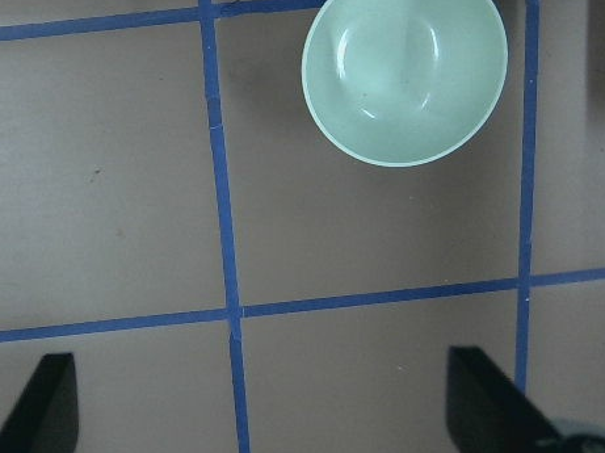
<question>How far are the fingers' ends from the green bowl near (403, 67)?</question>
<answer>It measures 33.4 cm.</answer>
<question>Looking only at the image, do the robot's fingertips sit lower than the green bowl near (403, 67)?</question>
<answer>Yes.</answer>
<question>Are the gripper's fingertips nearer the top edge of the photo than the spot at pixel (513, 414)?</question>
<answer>Yes.</answer>
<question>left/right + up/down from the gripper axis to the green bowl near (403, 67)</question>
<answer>It's 12.7 cm right and 8.1 cm up in the gripper's frame.</answer>
